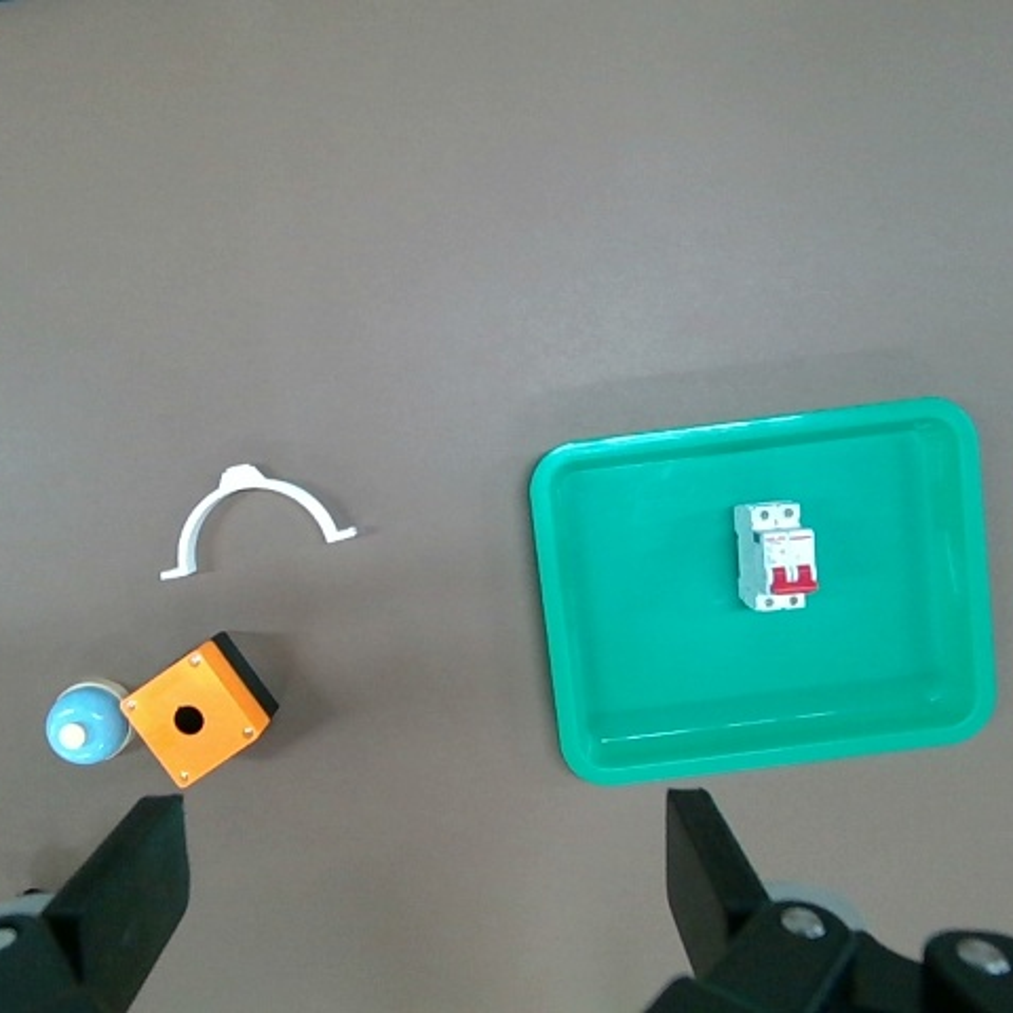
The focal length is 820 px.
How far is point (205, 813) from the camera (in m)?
0.654
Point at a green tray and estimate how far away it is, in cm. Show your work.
Position in the image: (570, 613)
Edges: (545, 621), (989, 564)
Size in pixels = √((989 − 545)² + (621 − 564)²) = 448 px
True size ≈ 33.4 cm
Depth = focal length × true size ÷ size in pixels = 820 × 33.4 ÷ 448 = 61.1 cm
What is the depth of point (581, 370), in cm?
62.1
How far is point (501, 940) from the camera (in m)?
0.662
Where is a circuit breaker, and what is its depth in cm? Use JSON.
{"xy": [775, 558], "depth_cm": 56.8}
